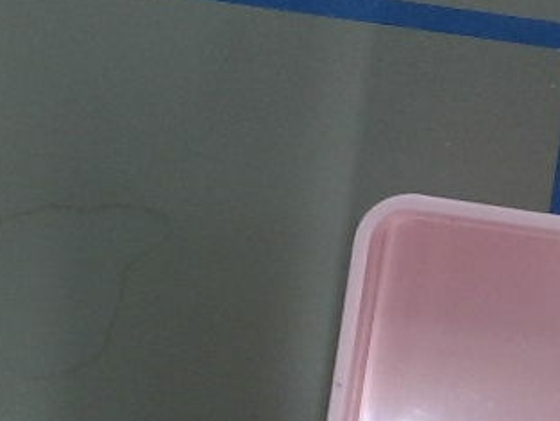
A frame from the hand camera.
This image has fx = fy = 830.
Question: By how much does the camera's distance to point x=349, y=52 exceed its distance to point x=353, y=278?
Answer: 9.7cm

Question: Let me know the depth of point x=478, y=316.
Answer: 31.9cm

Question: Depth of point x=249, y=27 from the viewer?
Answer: 32.6cm

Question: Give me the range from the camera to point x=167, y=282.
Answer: 33.6cm

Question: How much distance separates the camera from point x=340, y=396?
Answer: 22.7cm

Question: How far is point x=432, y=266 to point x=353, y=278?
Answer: 10.3cm

